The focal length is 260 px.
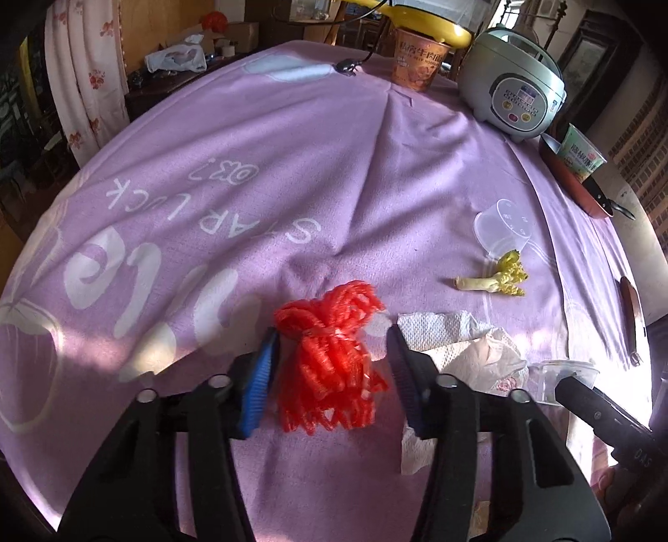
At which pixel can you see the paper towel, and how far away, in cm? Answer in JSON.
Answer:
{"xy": [472, 346], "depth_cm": 13.1}

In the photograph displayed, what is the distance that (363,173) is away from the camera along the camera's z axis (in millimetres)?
208

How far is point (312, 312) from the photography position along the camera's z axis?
0.110 metres

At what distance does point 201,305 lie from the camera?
4.74 inches

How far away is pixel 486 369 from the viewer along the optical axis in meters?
0.115

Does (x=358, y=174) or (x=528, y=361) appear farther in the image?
(x=358, y=174)

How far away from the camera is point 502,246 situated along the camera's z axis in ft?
0.629

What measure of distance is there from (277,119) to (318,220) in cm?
14.8

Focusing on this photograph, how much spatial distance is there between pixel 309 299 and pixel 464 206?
170mm

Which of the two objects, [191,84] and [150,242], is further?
[191,84]

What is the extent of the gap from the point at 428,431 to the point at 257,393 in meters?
0.059

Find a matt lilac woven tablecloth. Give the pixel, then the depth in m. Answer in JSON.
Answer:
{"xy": [334, 175], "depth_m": 0.200}

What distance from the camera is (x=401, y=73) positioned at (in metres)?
0.362

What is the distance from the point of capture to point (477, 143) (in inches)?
12.02

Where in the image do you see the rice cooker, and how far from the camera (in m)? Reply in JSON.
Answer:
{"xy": [514, 88], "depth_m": 0.269}

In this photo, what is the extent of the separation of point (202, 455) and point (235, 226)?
5.52 inches

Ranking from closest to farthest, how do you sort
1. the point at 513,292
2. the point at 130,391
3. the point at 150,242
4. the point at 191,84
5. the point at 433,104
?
the point at 130,391 → the point at 150,242 → the point at 513,292 → the point at 191,84 → the point at 433,104

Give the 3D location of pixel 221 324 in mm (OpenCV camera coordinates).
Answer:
(-60, 31, 125)

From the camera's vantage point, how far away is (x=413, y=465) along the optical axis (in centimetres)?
10.1

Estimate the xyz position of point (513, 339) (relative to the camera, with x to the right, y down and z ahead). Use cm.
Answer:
(13.4, 5.5, 15.3)
